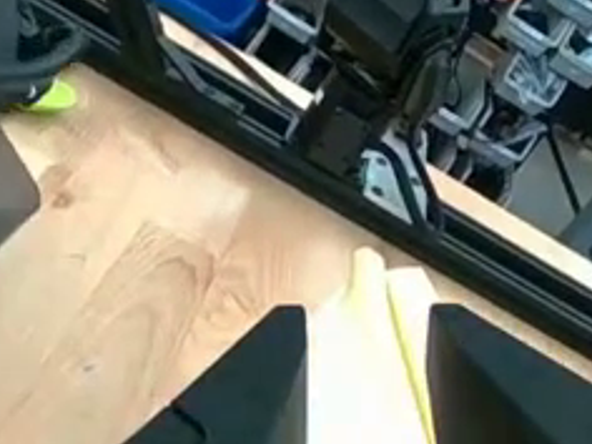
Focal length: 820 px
**Need to know the nearer one: the spot at pixel x=109, y=442 or the spot at pixel x=525, y=397.**
spot at pixel x=525, y=397

**Estimate the real-world distance between the spot at pixel x=342, y=387 and the spot at pixel x=390, y=119. [centimetres] Digits only.**
26.1

**Roughly how far is the spot at pixel x=525, y=397 from the spot at pixel x=13, y=425 in the actual scene? [centimetres] Digits only.**
25.6

**How much is the distance from the spot at pixel x=109, y=442 to the spot at pixel x=79, y=380? [centimetres] Digits only.**
3.1

